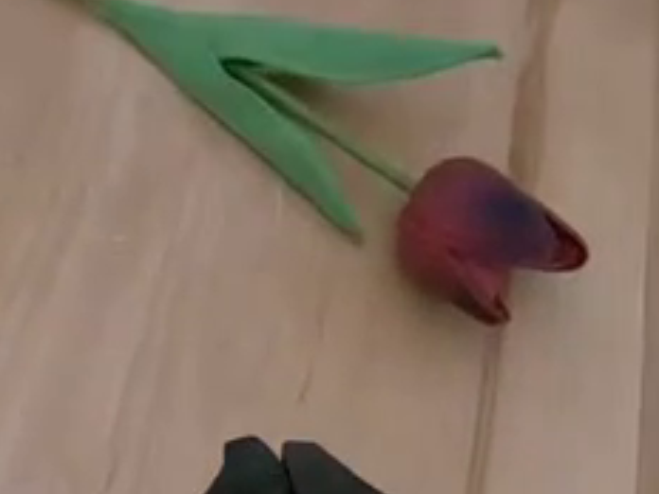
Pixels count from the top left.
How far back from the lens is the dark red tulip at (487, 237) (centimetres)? 25.5
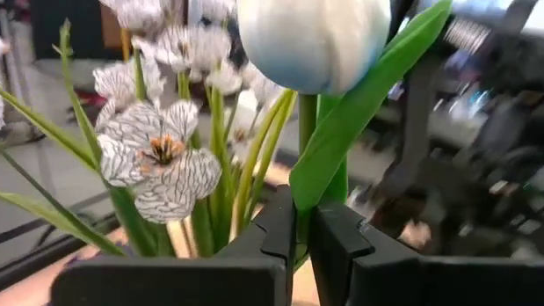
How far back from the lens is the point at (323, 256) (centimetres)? 8.0
